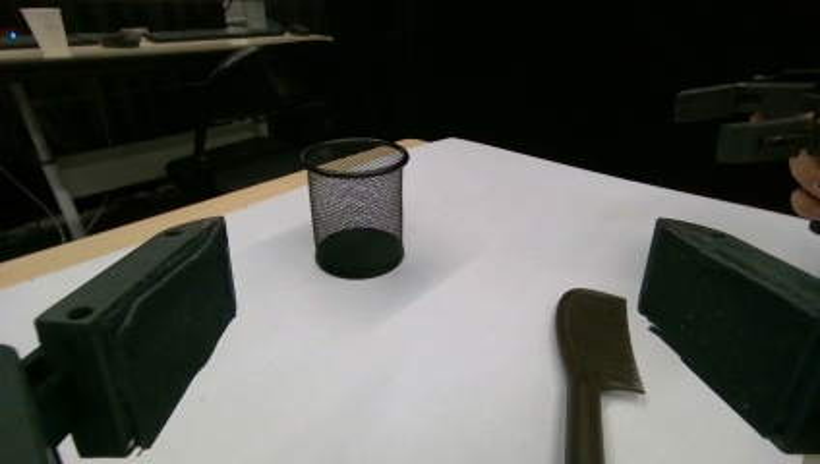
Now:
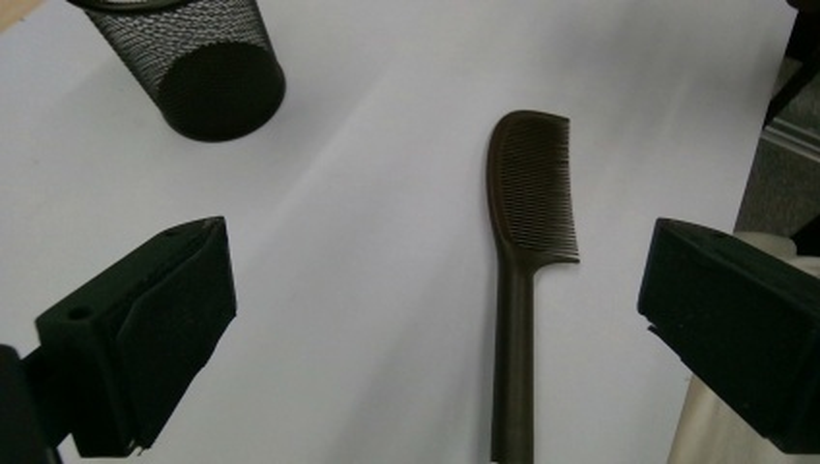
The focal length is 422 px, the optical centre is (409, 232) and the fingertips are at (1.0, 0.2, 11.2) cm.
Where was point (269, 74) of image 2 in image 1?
[394, 247]
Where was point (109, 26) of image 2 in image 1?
[322, 184]
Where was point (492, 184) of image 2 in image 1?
[561, 328]
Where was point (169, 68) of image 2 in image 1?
[331, 233]
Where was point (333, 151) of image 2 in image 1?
[433, 295]
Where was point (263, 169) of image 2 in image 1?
[377, 299]
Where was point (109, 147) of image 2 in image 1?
[272, 272]
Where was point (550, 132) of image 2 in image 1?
[609, 303]
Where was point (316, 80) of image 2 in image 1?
[426, 255]
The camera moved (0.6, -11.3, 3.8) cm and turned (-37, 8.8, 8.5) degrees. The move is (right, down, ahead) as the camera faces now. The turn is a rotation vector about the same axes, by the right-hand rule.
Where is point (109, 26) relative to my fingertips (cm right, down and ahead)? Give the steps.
Match in image 1: (322, 184)
Lens distortion: small
Without the rotation = (322, 184) rotated by (37, -8.8, -8.5) degrees = (168, -153)
Parallax in y = -153 − 26 = -179 px
Pixels from centre = -153 − 232 = -385 px
Depth = (focal length × move down − pixels from centre × move ahead) / parallax = (422 × (-11.3) − (-385) × 3.8) / (-179) = (-4768.6 − (-1463)) / (-179) = -3305.6 / (-179) = 18.5 cm
Right of the camera ≈ -13.4 cm
Down from the camera ≈ -9.2 cm
Offset = (right, down, depth) − fingertips = (-13.4, -9.2, 18.5) − (1.0, 0.2, 11.2) = (-14.4, -9.4, 7.3) cm
Between the fingers? no
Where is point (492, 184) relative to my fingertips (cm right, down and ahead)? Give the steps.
Match in image 1: (561, 328)
Lens distortion: small
Without the rotation = (561, 328) rotated by (37, -8.8, -8.5) degrees = (490, 24)
Parallax in y = 24 − 184 = -160 px
Pixels from centre = 24 − 232 = -208 px
Depth = (focal length × move down − pixels from centre × move ahead) / parallax = (422 × (-11.3) − (-208) × 3.8) / (-160) = (-4768.6 − (-790.4)) / (-160) = -3978.2 / (-160) = 24.9 cm
Right of the camera = (x − centre x) × depth / focal length = (492 − 409) × 24.9 / 422 = 4.9 cm
Down from the camera = (y − centre y) × depth / focal length = (184 − 232) × 24.9 / 422 = -2.8 cm
Offset = (right, down, depth) − fingertips = (4.9, -2.8, 24.9) − (1.0, 0.2, 11.2) = (3.9, -3.0, 13.7) cm
Between the fingers? no
